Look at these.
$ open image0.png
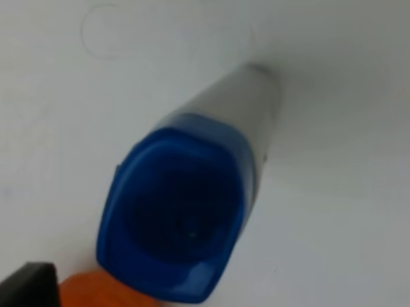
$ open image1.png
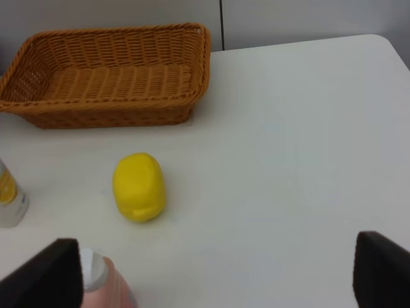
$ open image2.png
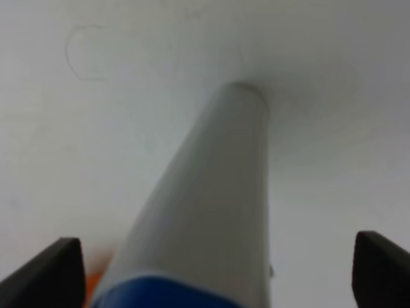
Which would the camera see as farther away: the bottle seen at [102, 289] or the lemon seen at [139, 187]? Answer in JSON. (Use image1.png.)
{"value": "lemon"}
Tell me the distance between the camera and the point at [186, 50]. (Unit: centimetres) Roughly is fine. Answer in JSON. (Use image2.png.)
{"value_cm": 19}
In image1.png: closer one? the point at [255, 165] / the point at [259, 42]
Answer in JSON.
{"value": "point at [255, 165]"}
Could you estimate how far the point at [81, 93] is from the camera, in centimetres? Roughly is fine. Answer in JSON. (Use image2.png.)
{"value_cm": 21}
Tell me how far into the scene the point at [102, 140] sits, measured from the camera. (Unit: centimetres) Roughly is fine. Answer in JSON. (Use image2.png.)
{"value_cm": 22}
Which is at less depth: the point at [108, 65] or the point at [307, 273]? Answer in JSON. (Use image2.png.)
{"value": "point at [108, 65]"}
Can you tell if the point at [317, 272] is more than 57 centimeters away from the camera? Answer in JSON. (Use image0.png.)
{"value": false}
